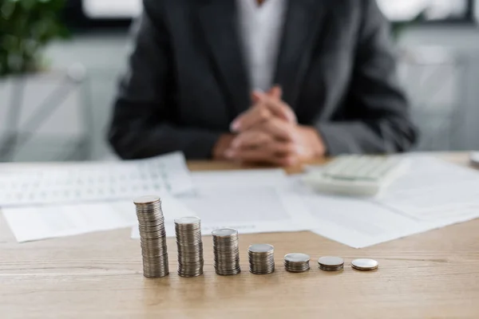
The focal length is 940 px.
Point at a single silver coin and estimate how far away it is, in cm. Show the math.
Location: (365, 264)
Edges: (351, 263), (378, 265)
Apparent span = √((378 - 351)² + (265 - 263)²) = 27 px
True span ≈ 2.5 cm
Distance from the camera = focal length × true span / apparent span = 940 × 2.5 / 27 = 87.0 cm
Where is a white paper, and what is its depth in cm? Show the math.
Location: (79, 218)
Edges: (9, 224), (186, 208)
Apparent span = √((186 - 9)² + (224 - 208)²) = 178 px
True span ≈ 19.3 cm
Distance from the camera = focal length × true span / apparent span = 940 × 19.3 / 178 = 101.9 cm
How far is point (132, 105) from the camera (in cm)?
145.8
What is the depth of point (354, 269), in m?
0.854
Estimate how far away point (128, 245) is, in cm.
93.3
